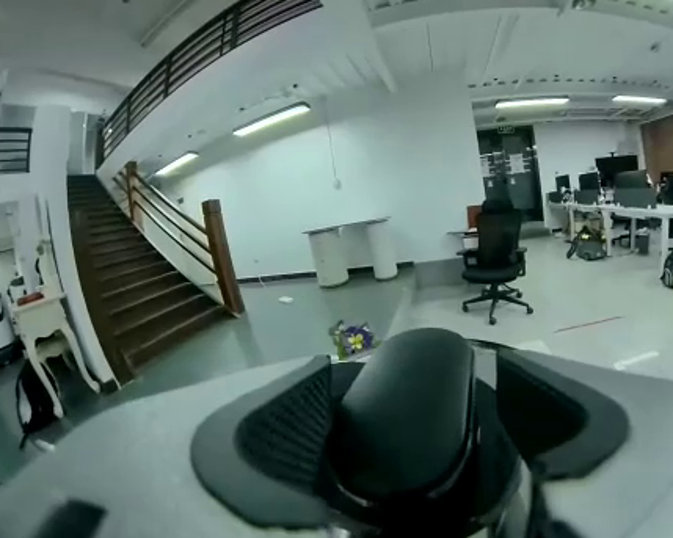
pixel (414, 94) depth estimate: 246 cm
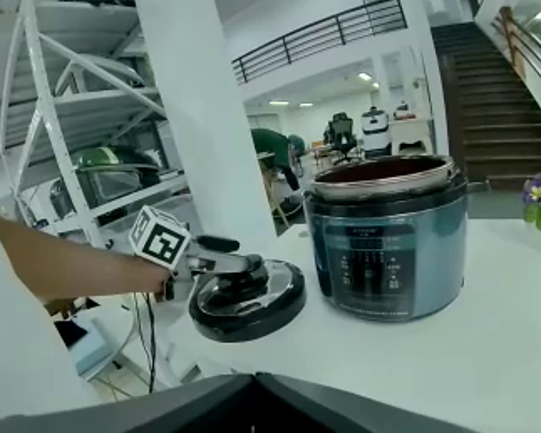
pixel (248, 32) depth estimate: 613 cm
